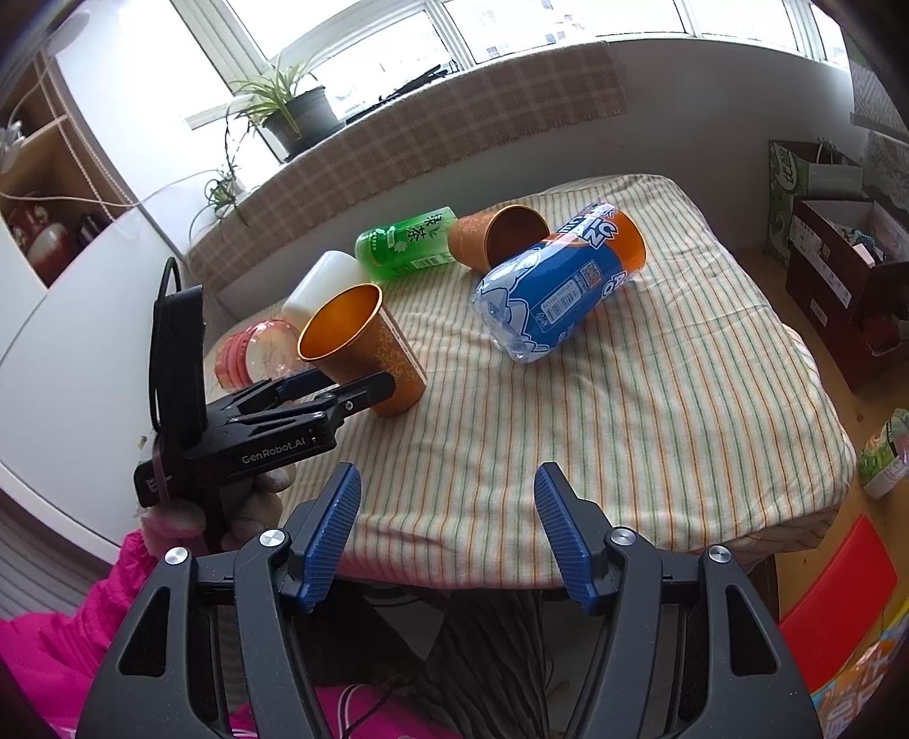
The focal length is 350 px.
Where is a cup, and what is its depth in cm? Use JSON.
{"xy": [355, 350], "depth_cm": 20.6}
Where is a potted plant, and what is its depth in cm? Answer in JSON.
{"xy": [304, 119], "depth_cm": 48.6}
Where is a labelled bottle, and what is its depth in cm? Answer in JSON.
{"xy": [412, 245], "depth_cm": 35.6}
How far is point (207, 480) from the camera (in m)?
0.137
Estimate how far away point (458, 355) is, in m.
0.277
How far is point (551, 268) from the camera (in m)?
0.199
